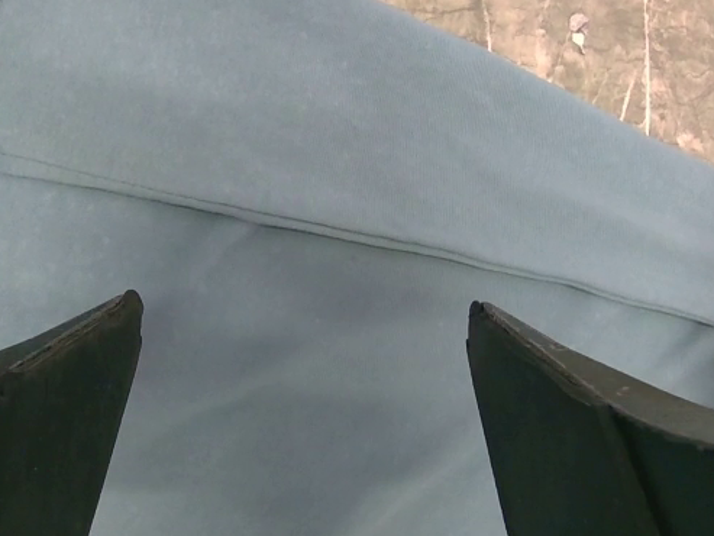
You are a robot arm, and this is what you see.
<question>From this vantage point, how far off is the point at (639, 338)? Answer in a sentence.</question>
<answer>In this image, the depth of the point at (639, 338) is roughly 12.0 inches.</answer>
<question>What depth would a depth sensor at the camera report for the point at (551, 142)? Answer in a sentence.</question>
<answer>The point at (551, 142) has a depth from the camera of 10.9 inches.</answer>
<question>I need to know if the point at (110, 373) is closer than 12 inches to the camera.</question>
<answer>yep</answer>
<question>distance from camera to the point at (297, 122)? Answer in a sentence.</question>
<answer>Judging by eye, the point at (297, 122) is 8.9 inches from the camera.</answer>
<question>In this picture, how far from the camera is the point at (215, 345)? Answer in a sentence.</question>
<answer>The distance from the camera to the point at (215, 345) is 8.6 inches.</answer>
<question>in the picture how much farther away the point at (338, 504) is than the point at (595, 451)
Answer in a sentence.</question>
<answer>The depth of the point at (338, 504) exceeds that of the point at (595, 451) by 6.3 inches.</answer>
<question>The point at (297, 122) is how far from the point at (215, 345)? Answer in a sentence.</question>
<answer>A string stretched from the point at (215, 345) to the point at (297, 122) would measure 3.7 inches.</answer>
